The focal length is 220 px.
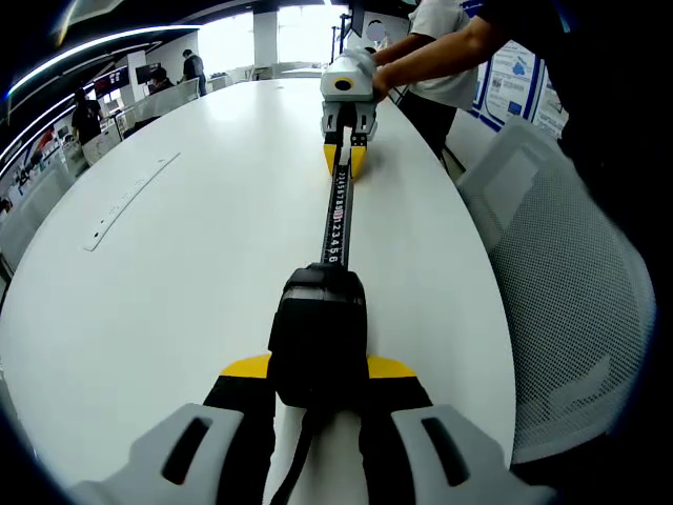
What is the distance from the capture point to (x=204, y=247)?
22.0 cm

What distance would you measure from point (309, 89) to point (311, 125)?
702mm

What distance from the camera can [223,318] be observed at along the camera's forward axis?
0.568ft

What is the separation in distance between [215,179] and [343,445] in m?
0.38

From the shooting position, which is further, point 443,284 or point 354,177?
point 354,177

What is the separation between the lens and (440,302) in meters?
0.20

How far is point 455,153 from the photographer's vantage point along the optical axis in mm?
2133

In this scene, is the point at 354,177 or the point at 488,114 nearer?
the point at 354,177

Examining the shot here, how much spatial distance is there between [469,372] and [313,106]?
79.7 centimetres

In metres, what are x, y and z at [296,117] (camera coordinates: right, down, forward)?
(-0.092, -0.391, 0.529)

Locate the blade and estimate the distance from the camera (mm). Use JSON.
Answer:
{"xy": [337, 216], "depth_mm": 252}

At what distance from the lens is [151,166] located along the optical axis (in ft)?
1.17

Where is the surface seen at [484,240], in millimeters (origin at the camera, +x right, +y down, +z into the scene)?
(271, -30, 319)

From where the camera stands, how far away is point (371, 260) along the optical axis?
223 millimetres

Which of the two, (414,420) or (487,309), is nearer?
(414,420)

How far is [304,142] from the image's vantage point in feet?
1.32

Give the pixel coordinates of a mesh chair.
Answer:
[547,305]

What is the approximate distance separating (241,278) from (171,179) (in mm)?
283

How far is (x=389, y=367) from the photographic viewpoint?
0.316ft
